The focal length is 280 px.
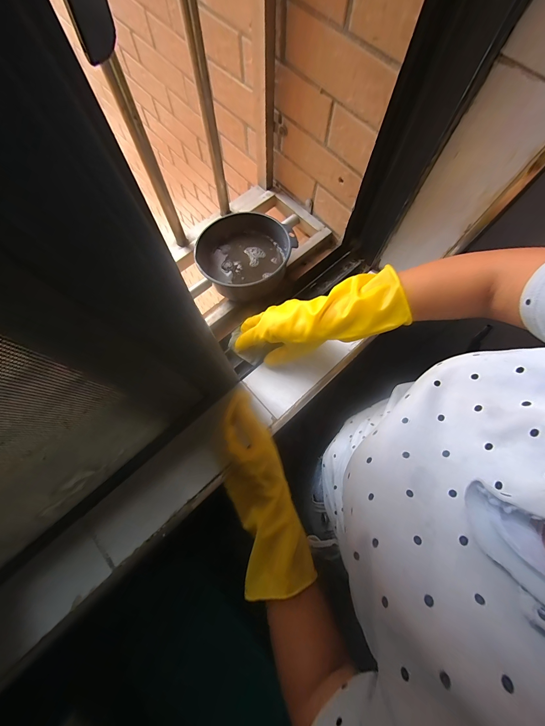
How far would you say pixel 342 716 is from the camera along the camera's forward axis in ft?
0.707

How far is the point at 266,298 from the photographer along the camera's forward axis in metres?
0.527

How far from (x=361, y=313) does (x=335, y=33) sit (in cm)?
33.9

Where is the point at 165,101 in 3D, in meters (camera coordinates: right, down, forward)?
(-0.282, -0.685, 0.744)

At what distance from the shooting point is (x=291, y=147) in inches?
20.38

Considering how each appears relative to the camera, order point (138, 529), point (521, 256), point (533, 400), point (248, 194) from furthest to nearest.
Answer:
1. point (248, 194)
2. point (138, 529)
3. point (521, 256)
4. point (533, 400)

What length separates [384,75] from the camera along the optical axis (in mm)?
332

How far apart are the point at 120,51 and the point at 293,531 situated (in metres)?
1.191

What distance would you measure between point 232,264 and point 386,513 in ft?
1.485

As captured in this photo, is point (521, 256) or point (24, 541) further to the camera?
point (24, 541)

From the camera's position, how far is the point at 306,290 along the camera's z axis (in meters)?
0.545

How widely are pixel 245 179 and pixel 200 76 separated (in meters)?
0.327

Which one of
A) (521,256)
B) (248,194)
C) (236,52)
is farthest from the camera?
(248,194)

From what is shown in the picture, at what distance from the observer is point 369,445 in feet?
0.804

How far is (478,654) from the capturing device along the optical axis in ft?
0.444

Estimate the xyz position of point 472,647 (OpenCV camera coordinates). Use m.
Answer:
(0.097, 0.138, 0.138)

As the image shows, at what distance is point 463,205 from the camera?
1.177 feet

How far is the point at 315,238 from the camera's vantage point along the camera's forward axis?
0.569m

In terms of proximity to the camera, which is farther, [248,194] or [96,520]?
[248,194]

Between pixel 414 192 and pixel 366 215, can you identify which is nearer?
pixel 414 192

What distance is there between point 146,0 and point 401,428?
89.5 cm

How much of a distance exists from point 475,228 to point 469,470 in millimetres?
314

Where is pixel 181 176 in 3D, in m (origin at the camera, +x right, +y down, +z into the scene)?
(-0.315, -0.648, 0.988)
